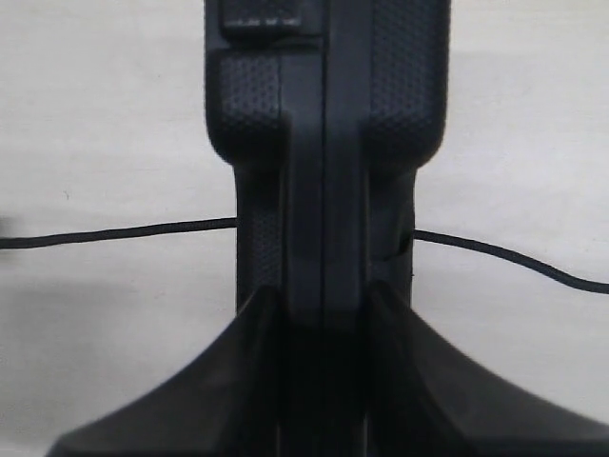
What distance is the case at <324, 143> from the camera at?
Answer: about 10.4 centimetres
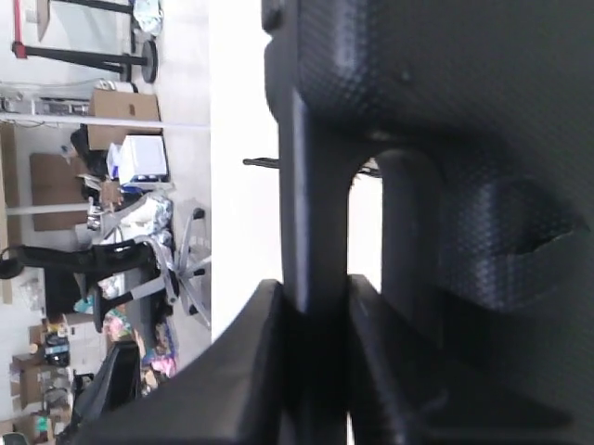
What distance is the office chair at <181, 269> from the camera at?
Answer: about 290.4 centimetres
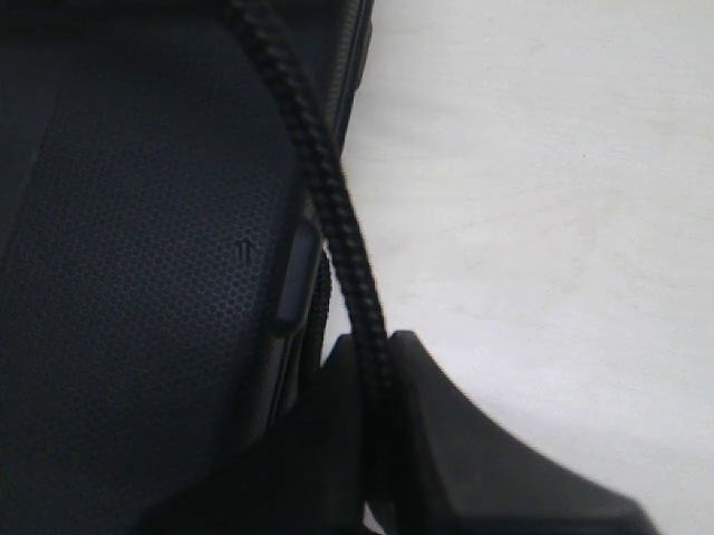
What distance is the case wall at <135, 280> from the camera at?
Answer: about 12.1 centimetres
